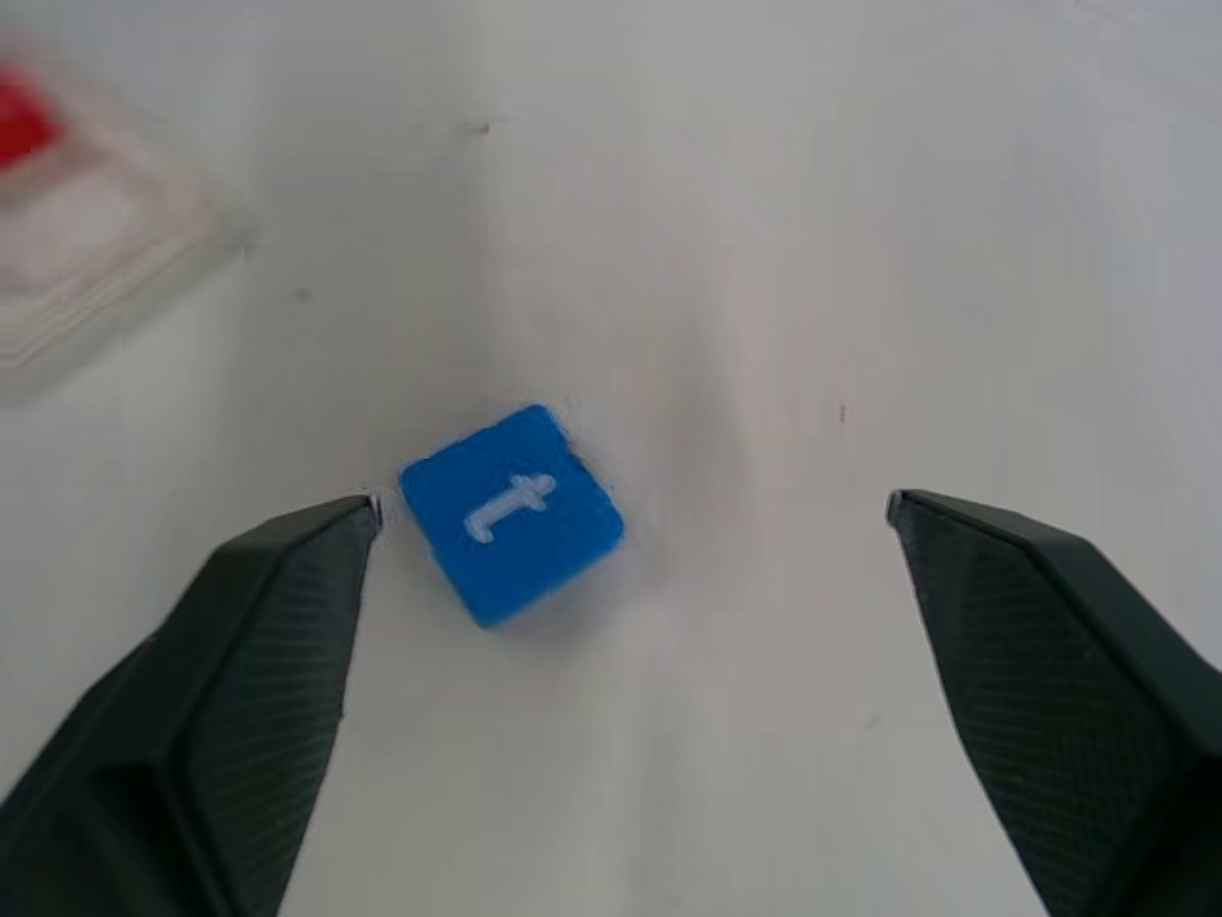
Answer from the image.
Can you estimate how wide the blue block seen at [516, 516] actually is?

Roughly 1.3 inches

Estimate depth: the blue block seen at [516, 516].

Roughly 5.7 inches

